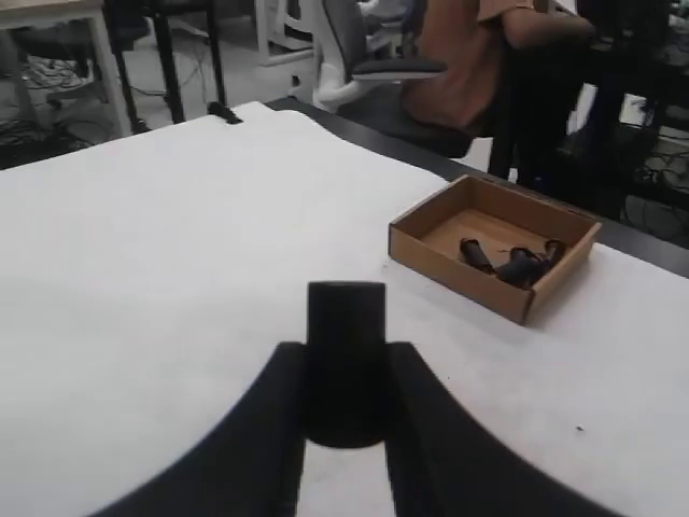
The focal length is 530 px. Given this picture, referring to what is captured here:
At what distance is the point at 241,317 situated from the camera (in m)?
0.465

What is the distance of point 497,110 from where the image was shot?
1542 mm

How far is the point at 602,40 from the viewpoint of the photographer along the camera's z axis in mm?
1289

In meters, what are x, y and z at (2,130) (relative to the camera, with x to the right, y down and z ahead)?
(-1.731, -0.526, 2.676)

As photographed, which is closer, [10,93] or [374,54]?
[374,54]

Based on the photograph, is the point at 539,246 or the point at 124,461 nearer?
the point at 124,461

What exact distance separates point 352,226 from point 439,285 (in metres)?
0.133

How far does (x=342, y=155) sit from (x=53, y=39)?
2301 millimetres

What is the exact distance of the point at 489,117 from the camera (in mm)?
1613

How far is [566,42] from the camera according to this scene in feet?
4.313

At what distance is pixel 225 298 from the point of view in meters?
0.485

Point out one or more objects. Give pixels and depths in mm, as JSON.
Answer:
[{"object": "black sleeve", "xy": [347, 351], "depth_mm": 108}, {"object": "cardboard box", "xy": [432, 252], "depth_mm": 498}]

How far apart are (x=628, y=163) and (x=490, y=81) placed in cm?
71.8

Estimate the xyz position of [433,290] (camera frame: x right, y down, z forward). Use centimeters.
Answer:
(8.5, 5.3, 50.2)

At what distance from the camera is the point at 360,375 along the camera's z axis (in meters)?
0.108

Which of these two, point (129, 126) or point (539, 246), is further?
point (129, 126)

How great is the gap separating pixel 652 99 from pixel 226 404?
4.050ft

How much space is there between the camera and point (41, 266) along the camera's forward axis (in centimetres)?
52.2
